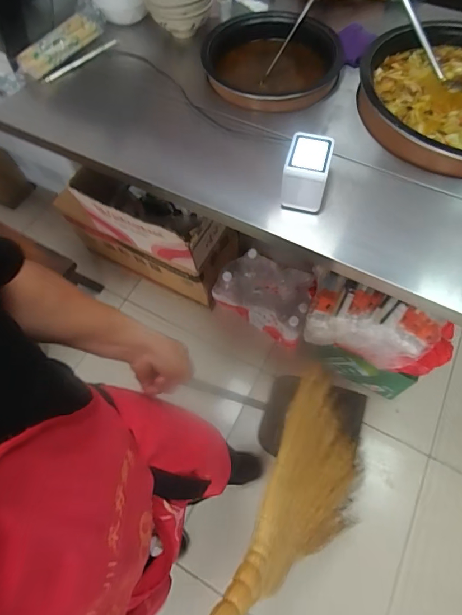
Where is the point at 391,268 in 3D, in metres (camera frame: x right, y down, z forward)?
(0.306, -0.080, 0.750)

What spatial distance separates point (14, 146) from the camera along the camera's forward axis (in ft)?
4.430

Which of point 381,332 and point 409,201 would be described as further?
point 381,332

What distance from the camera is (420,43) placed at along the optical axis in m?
0.918

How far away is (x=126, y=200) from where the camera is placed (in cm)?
123.9

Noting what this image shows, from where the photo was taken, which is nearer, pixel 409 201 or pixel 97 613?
pixel 97 613

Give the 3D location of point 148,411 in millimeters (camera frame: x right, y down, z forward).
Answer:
(-117, 144, 639)

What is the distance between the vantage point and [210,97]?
0.939 meters

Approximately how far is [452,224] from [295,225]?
1.018 ft

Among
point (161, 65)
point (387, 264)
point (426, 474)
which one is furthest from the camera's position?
point (426, 474)

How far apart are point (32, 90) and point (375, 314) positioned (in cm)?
105.1

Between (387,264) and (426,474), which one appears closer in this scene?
(387,264)

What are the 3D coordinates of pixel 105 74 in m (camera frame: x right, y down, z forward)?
(-0.327, -0.615, 0.999)

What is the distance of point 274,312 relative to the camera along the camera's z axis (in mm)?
1405

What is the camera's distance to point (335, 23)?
104.3 centimetres

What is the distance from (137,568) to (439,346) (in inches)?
35.23

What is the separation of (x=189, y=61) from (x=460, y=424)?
57.08 inches

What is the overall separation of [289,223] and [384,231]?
19.2 cm

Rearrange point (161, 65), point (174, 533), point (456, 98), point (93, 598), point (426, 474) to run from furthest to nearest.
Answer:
point (426, 474)
point (161, 65)
point (456, 98)
point (174, 533)
point (93, 598)

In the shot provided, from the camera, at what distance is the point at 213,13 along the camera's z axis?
103.4 cm

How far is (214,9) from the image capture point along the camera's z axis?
3.359 feet

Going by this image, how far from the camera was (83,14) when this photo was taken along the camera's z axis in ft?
3.406

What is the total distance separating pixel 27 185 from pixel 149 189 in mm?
1180
